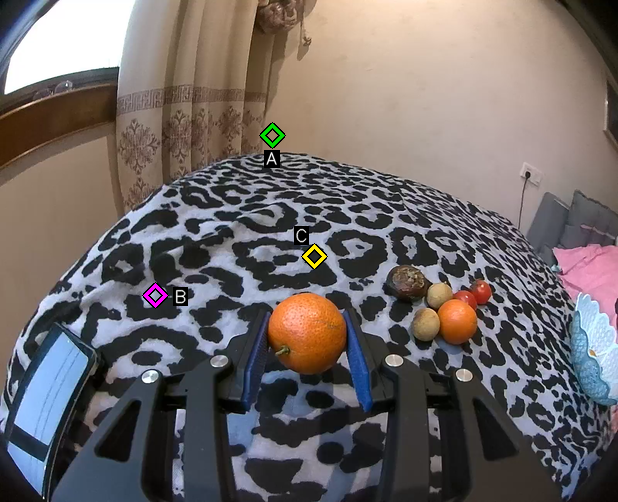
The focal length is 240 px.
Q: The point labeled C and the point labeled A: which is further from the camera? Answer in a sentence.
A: The point labeled A is further away.
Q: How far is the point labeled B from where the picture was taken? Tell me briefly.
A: Roughly 159 mm from the viewpoint.
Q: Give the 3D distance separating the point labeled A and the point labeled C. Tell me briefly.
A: ~1146 mm
